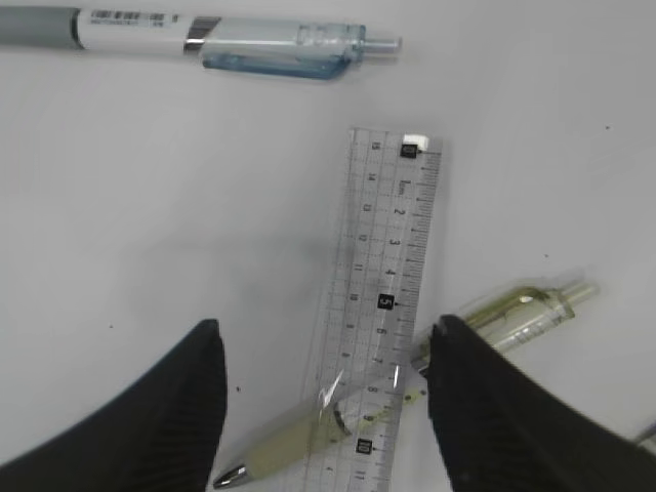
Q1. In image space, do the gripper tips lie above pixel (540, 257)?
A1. no

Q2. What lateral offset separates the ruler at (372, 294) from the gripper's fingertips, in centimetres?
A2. 1.7 to the right

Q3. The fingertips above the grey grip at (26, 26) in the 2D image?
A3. no

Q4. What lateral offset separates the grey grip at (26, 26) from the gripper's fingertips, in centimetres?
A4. 8.8 to the left

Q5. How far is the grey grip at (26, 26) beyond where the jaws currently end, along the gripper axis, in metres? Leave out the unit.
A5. 0.066

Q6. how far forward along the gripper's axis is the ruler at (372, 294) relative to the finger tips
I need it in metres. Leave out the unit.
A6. 0.046

